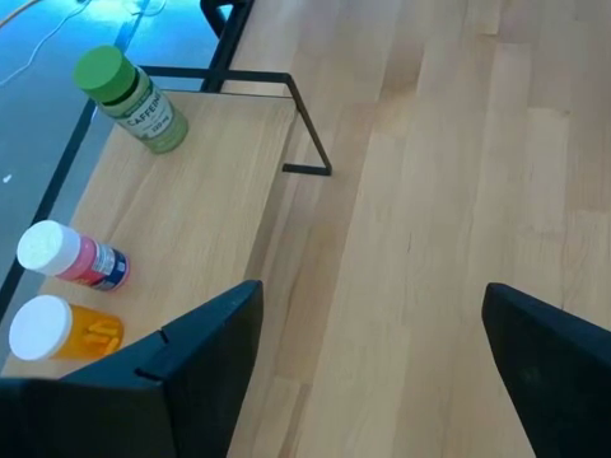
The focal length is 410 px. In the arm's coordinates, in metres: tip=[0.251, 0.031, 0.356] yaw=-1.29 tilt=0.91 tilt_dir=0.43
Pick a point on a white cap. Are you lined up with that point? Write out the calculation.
White cap: at (43, 318)
Spot straight below the gripper: (413, 433)
Gap right in the image ~ -0.247 m
Gap up in the image ~ 0.057 m
Image right, in the arm's axes = (cos(yaw), sin(yaw)) = (cos(-1.29), sin(-1.29)) = (0.277, -0.961)
Image up, in the arm's axes = (-sin(yaw), cos(yaw)) = (0.961, 0.277)
Move = gap right * image right + gap up * image up = -0.247 * (0.277, -0.961) + 0.057 * (0.961, 0.277) = (-0.014, 0.253) m
Goal = tip + move = (0.251, 0.031) + (-0.014, 0.253) = (0.237, 0.284) m
Distance to move = sqrt((-0.014)**2 + 0.253**2) = 0.253 m
Lined up (within 0.02 m)? 0.253 >= 0.02, so no
